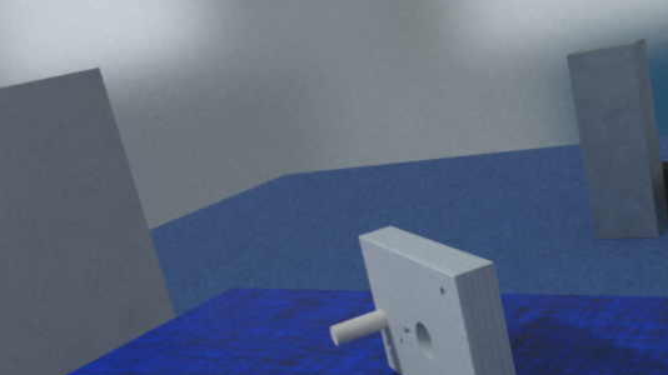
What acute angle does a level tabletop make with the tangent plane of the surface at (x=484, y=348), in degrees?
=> 90
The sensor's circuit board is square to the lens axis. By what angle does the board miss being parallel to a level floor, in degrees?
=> 80
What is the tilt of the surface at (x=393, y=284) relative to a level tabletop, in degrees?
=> 90
